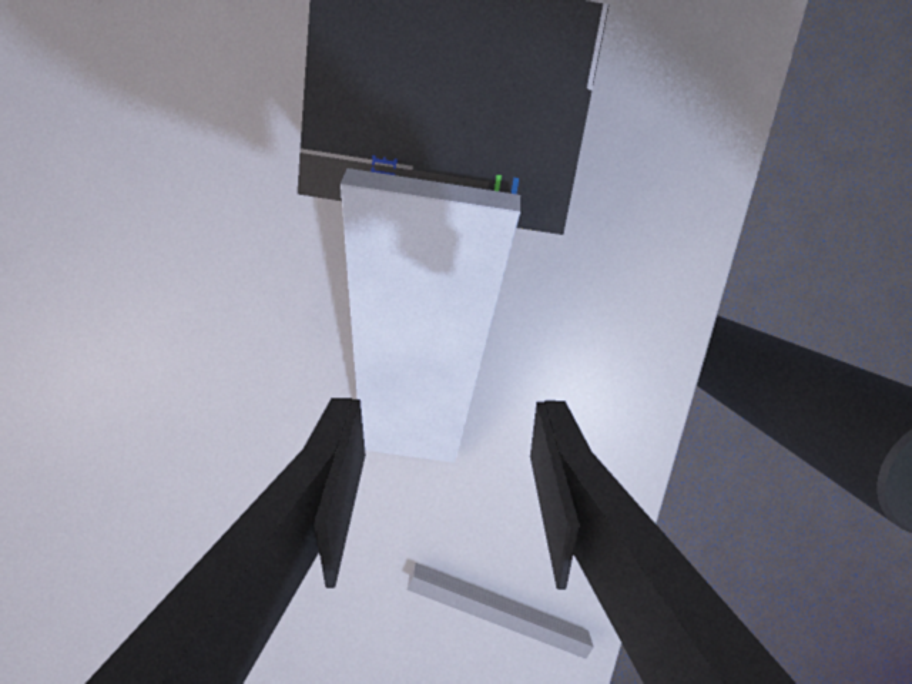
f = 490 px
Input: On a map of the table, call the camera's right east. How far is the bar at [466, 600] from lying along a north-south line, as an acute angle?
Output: 67°
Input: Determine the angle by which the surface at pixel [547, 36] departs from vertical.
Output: 90°
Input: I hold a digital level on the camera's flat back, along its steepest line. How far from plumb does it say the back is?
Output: 76°
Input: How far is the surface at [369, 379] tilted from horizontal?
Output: 37°
